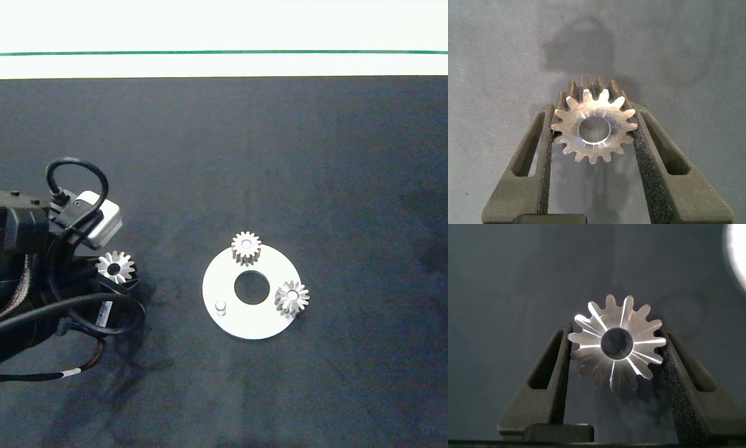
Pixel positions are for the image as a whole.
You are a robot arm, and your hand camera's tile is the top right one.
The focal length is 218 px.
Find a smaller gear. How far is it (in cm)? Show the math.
Location: (593, 126)
Edge pixels: (554, 112), (635, 128)
Size in the image = sqrt((635 - 554)^2 + (128 - 112)^2) = 83 px
True size ≈ 3.9 cm
Distance = focal length * true size / size in the image = 218 * 3.9 / 83 = 10.2 cm
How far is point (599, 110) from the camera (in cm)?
9.9
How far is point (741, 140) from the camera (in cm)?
21.1
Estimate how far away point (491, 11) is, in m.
0.177
